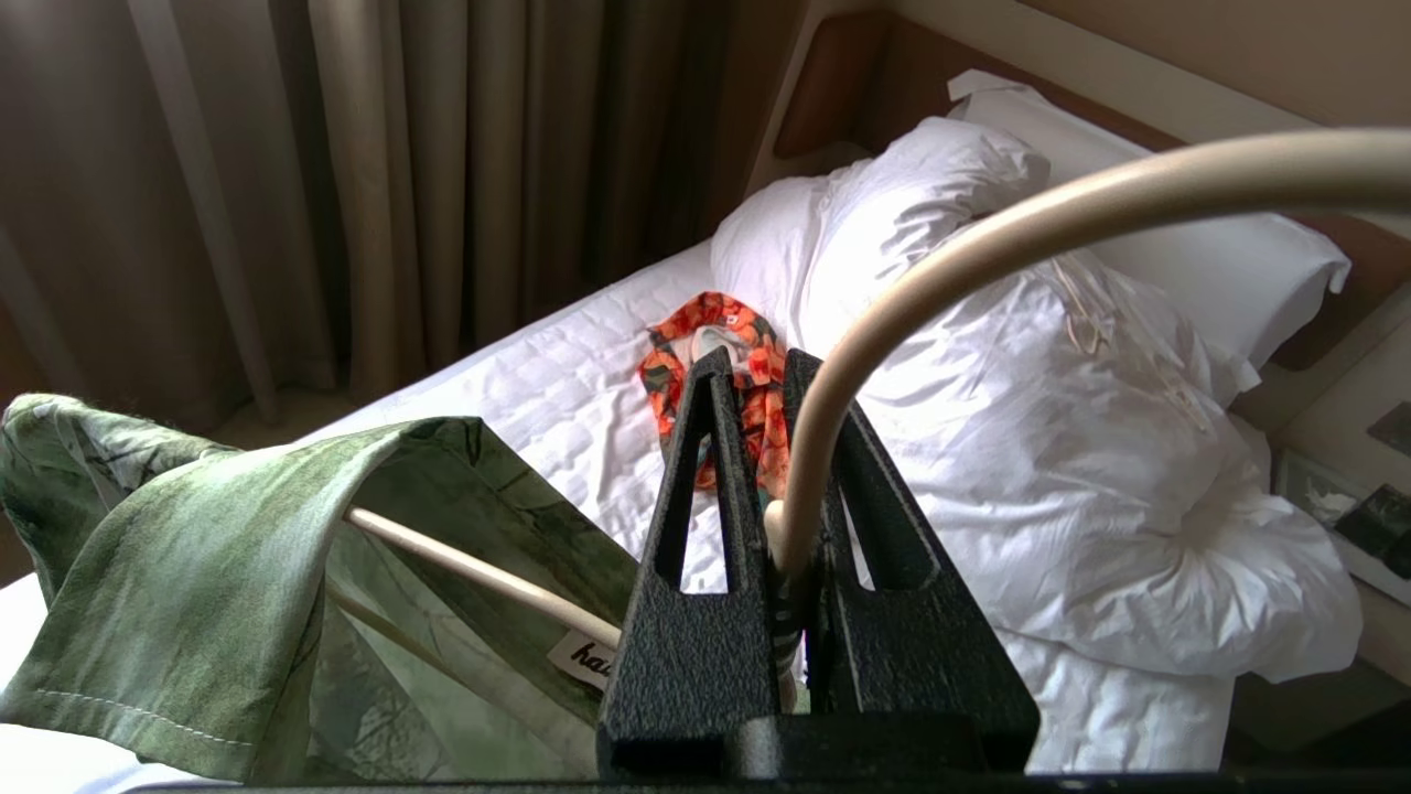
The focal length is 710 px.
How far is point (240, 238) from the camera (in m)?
1.55
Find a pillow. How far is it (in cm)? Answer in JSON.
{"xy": [952, 172], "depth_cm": 103.8}
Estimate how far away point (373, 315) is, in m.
1.64
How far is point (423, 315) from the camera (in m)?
1.78
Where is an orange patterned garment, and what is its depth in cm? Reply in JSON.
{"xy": [712, 310], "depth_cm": 124.7}
